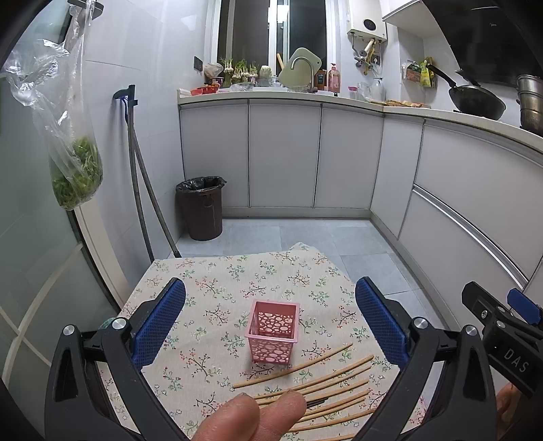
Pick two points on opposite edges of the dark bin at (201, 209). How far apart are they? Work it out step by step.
Real size ≈ 37.1 cm
Edge pixels: (200, 176), (200, 241)
Apparent size = 241 − 176 = 65 px
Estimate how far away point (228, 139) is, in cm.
109.9
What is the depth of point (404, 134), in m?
0.855
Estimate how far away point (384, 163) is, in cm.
110.8
